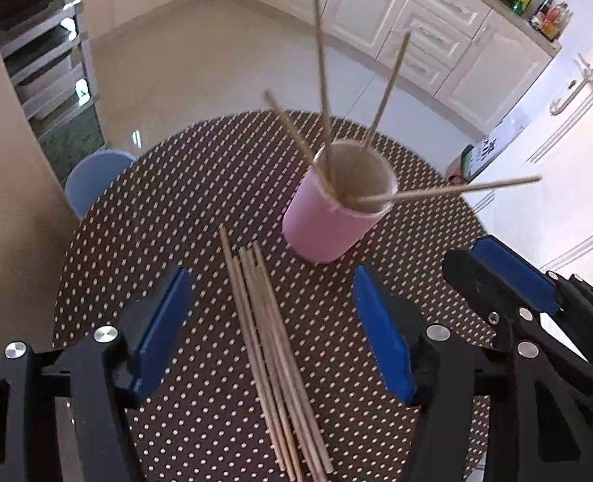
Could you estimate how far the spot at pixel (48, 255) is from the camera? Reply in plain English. 35.7cm, roughly.
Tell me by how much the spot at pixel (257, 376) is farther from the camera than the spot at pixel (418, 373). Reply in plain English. Approximately 20.9cm.
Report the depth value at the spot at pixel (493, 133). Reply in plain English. About 114.7cm from the camera.
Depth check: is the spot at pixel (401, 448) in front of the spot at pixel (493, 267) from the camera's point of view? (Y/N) N
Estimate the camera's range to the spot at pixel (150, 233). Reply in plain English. Maybe 31.1cm.
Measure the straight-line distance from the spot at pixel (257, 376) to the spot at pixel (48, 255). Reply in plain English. Roughly 32.6cm in a straight line.
